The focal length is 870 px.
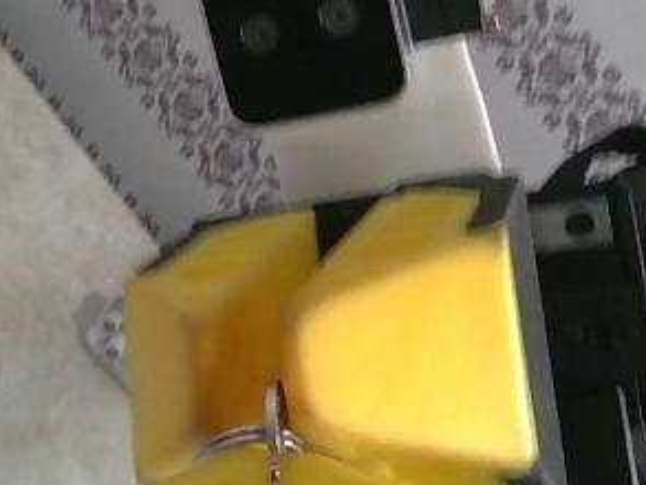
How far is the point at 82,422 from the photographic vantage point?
537 mm

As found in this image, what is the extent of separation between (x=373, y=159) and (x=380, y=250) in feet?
0.25

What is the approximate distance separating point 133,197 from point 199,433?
0.72 m

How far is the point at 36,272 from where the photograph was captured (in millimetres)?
585

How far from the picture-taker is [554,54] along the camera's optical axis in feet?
2.27

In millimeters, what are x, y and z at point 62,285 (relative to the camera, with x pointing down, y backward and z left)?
(30, -601, 183)

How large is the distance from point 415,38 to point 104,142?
2.184ft

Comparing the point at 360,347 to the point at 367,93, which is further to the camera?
the point at 367,93

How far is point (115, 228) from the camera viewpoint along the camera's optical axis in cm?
69.9

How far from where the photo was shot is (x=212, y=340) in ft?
0.38

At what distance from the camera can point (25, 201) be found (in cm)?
62.4

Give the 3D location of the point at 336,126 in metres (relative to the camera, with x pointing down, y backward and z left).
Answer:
(-0.027, -0.201, -0.003)

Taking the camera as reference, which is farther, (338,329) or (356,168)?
(356,168)

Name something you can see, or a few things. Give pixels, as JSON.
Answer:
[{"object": "key", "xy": [276, 419]}]

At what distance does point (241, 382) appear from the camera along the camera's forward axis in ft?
0.39

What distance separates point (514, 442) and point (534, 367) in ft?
0.05

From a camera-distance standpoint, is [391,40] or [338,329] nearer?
[338,329]

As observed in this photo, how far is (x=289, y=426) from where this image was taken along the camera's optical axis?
4.21 inches
